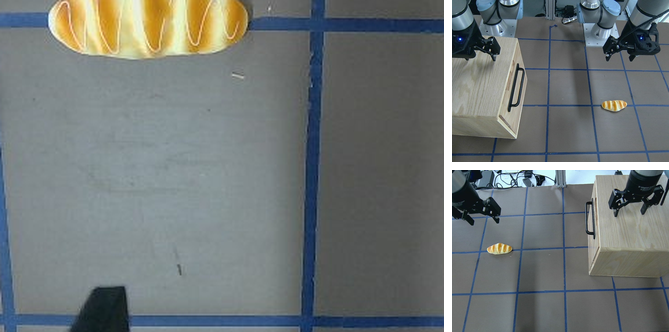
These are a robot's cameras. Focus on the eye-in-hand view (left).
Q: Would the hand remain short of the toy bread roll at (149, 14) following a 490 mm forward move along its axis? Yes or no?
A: No.
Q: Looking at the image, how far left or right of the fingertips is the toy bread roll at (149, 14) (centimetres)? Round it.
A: 10 cm left.
